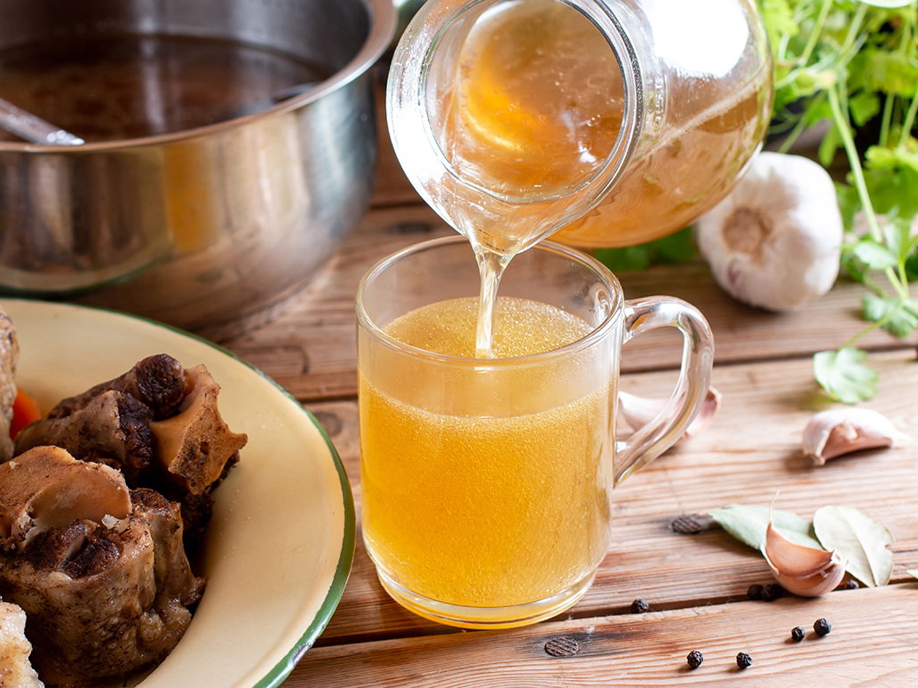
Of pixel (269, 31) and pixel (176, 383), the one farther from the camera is pixel (269, 31).
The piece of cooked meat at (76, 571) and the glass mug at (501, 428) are 127 mm apart.
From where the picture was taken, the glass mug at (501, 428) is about 493 mm away.
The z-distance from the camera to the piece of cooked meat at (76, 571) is 478 mm.
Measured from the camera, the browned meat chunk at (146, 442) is 526 mm away.
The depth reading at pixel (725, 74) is 585 mm.
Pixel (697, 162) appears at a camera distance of 594 mm.
